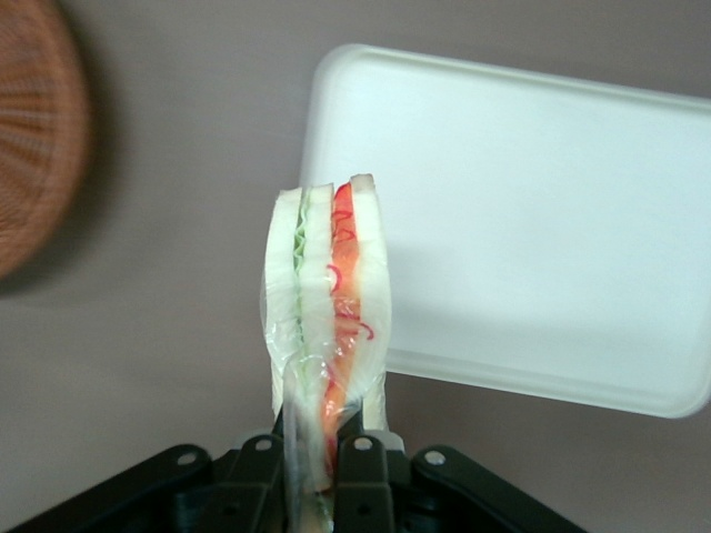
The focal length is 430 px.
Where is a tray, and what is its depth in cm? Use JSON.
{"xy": [533, 212], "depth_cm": 36.3}
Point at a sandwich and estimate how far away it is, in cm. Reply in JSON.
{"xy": [329, 300], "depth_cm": 13.4}
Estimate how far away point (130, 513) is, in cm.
9.1
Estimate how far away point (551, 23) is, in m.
0.34
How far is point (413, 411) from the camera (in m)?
0.39
